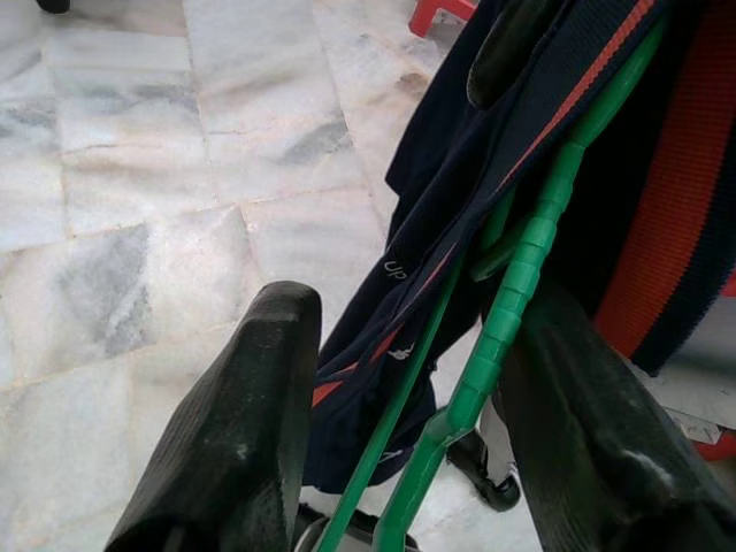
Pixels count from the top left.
the spot at pixel 96,499 or the spot at pixel 434,30 farther away: the spot at pixel 434,30
range to the spot at pixel 282,521: 6.2 cm
shallower of the spot at pixel 652,265 and the spot at pixel 91,192: the spot at pixel 652,265
distance from camera to the spot at pixel 52,353: 73.0 cm
the spot at pixel 652,265 distance from the spot at pixel 52,353: 86.3 cm
lens-to-spot at pixel 221,221 distance: 88.2 cm
the spot at pixel 91,192 to the spot at pixel 434,30 straight line: 93.0 cm
